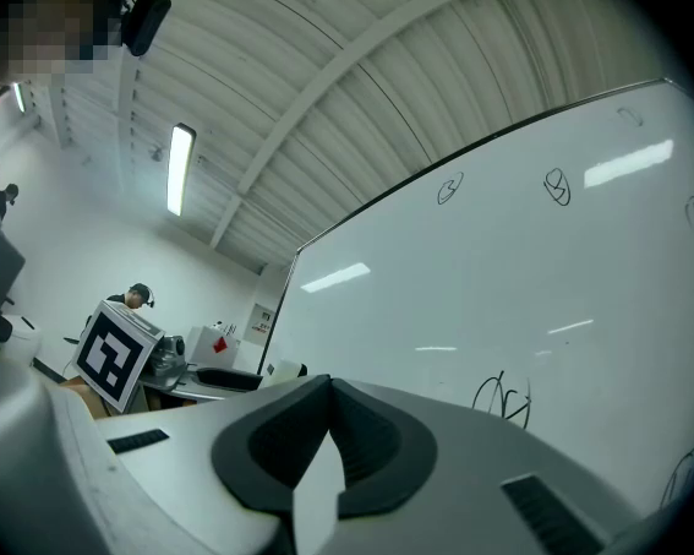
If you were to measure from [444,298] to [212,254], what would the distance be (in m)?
3.071

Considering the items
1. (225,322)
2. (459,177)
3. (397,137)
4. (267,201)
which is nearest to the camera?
(459,177)

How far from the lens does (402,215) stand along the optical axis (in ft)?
1.141

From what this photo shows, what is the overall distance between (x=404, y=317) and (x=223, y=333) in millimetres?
2163

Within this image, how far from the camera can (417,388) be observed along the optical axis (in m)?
0.177

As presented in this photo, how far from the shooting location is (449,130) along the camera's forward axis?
1.024 m

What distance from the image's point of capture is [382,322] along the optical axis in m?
0.258

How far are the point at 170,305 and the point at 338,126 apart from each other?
278.0 centimetres

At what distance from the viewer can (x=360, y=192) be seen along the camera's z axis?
1561 mm

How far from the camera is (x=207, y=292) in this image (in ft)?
7.224

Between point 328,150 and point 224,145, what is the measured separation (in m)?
0.946

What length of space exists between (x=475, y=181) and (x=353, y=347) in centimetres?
32.9

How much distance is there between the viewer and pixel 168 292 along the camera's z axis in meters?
1.853

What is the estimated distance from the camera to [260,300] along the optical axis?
2532 mm

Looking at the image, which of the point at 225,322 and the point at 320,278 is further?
the point at 225,322

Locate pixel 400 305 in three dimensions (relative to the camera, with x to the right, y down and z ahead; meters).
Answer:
(0.075, 0.039, 0.251)

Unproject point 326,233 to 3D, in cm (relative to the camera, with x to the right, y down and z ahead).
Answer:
(-6.3, -13.6, 56.0)

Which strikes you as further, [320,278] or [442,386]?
[320,278]

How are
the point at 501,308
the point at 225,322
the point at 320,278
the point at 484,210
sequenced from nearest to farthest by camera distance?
1. the point at 501,308
2. the point at 484,210
3. the point at 320,278
4. the point at 225,322

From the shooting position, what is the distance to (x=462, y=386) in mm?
149

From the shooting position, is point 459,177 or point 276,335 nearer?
point 459,177

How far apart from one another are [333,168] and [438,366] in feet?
5.209

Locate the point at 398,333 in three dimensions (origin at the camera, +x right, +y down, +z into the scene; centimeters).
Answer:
(6.8, 7.3, 23.1)
